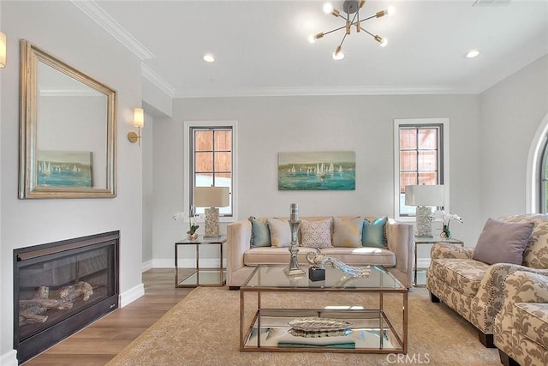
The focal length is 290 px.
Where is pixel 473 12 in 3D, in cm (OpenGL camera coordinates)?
(178, 151, -254)

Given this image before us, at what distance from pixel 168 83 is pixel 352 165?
302 cm

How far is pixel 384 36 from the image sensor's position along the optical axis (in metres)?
2.92

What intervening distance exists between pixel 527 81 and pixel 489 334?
304 centimetres

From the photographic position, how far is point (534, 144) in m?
3.30

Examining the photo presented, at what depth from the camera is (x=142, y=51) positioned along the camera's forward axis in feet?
10.5

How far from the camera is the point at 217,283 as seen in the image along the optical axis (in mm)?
3639

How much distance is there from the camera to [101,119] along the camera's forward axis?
271 centimetres

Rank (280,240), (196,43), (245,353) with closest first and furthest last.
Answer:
1. (245,353)
2. (196,43)
3. (280,240)

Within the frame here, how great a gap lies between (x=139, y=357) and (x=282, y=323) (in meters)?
1.05

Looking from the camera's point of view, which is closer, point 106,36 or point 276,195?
point 106,36

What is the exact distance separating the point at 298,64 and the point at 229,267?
2.62m

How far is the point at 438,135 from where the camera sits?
4469 millimetres

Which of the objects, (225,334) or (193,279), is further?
(193,279)

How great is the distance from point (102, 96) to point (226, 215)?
7.94ft

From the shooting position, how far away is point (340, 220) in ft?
12.8

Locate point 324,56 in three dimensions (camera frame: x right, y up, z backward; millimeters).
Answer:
(599, 1491, -3355)

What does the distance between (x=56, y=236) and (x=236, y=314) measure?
1.63m

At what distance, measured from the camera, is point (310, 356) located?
196cm

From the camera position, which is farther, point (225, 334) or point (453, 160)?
point (453, 160)

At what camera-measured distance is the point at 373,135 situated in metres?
4.44

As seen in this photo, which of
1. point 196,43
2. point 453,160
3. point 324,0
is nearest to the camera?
point 324,0

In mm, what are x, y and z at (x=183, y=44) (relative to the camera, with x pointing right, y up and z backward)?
(-972, 1492, -3068)
